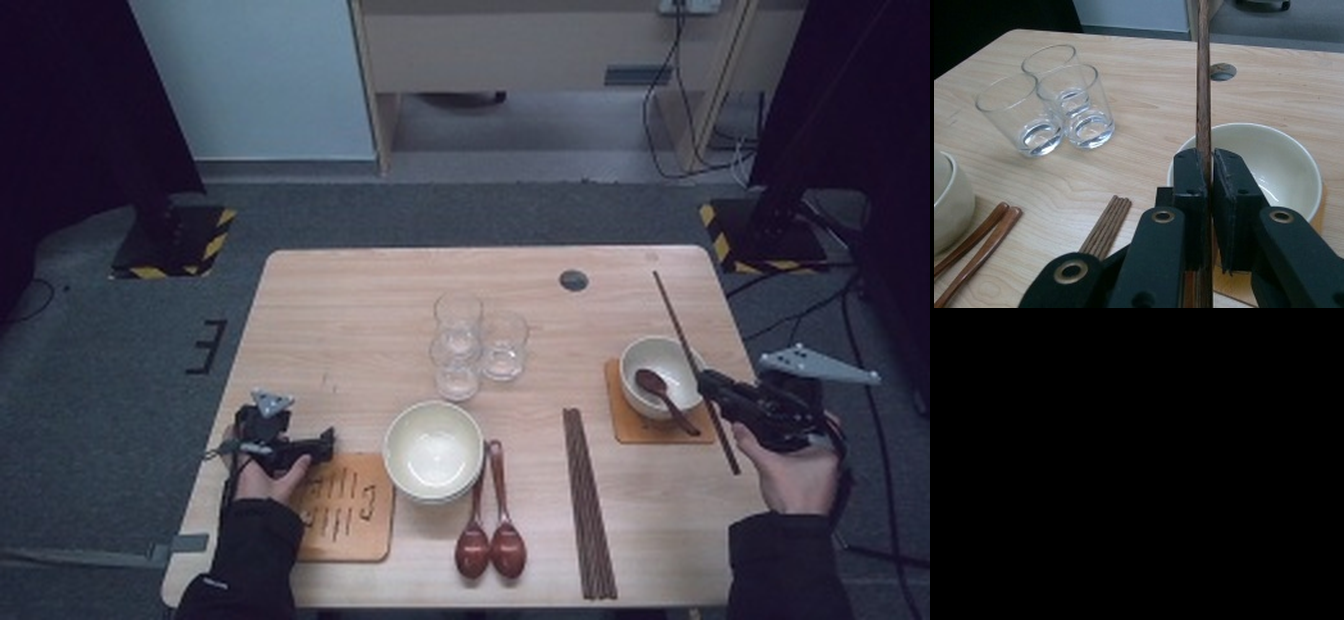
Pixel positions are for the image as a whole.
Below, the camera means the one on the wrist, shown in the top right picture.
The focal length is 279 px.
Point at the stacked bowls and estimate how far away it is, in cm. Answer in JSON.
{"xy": [935, 199], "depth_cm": 25.3}
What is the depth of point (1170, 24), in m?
1.634
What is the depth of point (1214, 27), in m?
1.743
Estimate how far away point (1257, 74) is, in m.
0.424
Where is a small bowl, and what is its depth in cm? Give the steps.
Location: (1281, 163)
Edge pixels: (1234, 123), (1319, 206)
Apparent size = sqrt((1319 - 1234)**2 + (206 - 123)**2) = 119 px
Physical size ~ 10.3 cm
Depth = focal length * physical size / apparent size = 279 * 10.3 / 119 = 24.1 cm
